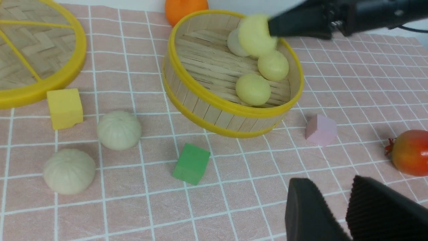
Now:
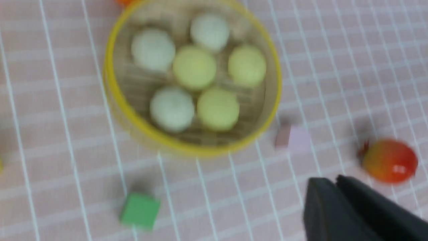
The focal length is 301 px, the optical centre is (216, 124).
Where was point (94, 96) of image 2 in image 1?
[154, 84]
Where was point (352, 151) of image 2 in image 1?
[380, 151]
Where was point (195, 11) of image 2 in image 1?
[230, 33]
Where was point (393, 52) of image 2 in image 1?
[396, 82]
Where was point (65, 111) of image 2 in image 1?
[132, 91]
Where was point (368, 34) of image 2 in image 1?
[370, 69]
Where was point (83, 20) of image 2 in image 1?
[149, 39]
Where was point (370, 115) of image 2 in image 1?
[388, 123]
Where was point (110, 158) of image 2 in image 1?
[165, 127]
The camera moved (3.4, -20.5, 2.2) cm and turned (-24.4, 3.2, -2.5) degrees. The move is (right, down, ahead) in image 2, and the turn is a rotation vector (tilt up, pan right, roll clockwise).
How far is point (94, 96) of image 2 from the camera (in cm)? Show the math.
In image 1: (154, 84)
Lens distortion: small
With the camera's turn undone = (154, 84) rotated by (24.4, -3.2, 2.5) degrees = (129, -70)
Shift in y = -70 - 96 = -166 px
Pixels from centre = -70 - 124 = -194 px
Depth = (focal length × move down - pixels from centre × move ahead) / shift = (301 × (-20.5) - (-194) × 2.2) / (-166) = (-6170.5 - (-426.8)) / (-166) = -5743.7 / (-166) = 34.6 cm
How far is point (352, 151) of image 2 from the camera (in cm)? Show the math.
In image 1: (380, 151)
Lens distortion: small
With the camera's turn undone = (380, 151) rotated by (24.4, -3.2, 2.5) degrees = (368, 27)
Shift in y = 27 - 151 = -124 px
Pixels from centre = 27 - 124 = -97 px
Depth = (focal length × move down - pixels from centre × move ahead) / shift = (301 × (-20.5) - (-97) × 2.2) / (-124) = (-6170.5 - (-213.4)) / (-124) = -5957.1 / (-124) = 48.0 cm
